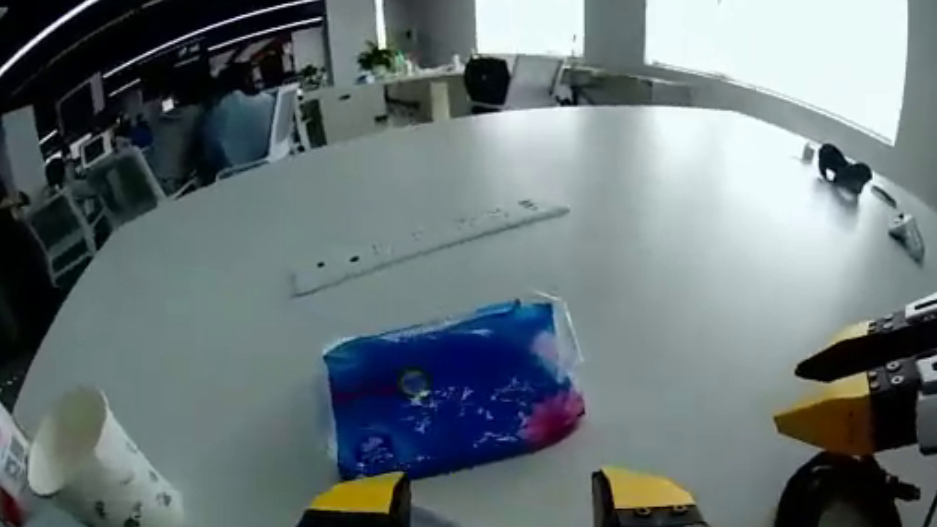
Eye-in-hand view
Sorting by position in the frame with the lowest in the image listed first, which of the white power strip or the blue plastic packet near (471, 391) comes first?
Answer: the blue plastic packet
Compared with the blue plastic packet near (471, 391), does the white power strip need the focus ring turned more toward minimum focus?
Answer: no
